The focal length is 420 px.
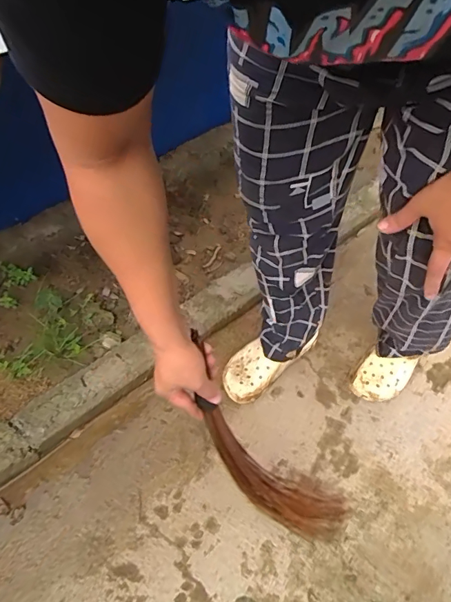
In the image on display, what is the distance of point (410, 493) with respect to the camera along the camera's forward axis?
0.839m

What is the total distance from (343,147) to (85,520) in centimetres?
79.0

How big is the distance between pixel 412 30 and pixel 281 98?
0.277 meters

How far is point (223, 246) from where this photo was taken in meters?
1.192

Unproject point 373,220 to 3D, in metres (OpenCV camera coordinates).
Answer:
(0.437, -0.237, 1.234)

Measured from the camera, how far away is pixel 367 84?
1.421ft

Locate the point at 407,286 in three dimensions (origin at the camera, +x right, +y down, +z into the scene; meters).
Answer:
(0.246, -0.020, 0.566)

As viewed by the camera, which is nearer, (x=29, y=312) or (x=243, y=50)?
(x=243, y=50)

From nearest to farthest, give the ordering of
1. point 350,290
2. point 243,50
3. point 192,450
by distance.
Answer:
point 243,50
point 192,450
point 350,290

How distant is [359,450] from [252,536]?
11.12 inches

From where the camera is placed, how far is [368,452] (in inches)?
34.62

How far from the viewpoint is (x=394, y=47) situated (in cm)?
26.4

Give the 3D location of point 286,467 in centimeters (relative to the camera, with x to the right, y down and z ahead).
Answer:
(12.6, 34.2, 86.2)

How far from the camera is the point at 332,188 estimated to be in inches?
24.04

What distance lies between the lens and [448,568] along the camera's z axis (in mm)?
764

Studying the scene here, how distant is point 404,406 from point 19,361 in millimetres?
871

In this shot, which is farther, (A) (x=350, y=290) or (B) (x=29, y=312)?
(A) (x=350, y=290)

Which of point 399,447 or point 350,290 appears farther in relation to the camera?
point 350,290

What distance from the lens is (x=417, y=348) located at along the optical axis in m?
0.798

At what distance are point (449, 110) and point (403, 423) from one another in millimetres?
701

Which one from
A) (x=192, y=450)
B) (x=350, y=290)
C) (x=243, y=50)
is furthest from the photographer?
(x=350, y=290)

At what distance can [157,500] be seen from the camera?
2.693 ft

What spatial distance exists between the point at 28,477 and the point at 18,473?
21mm
